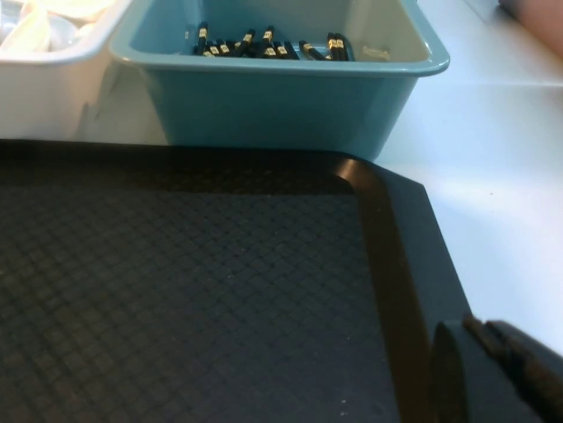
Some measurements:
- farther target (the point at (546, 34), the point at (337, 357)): the point at (546, 34)
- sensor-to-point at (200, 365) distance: 26.4 cm
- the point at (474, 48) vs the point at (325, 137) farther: the point at (474, 48)
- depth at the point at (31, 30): 45.4 cm
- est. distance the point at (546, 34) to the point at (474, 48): 8.6 cm
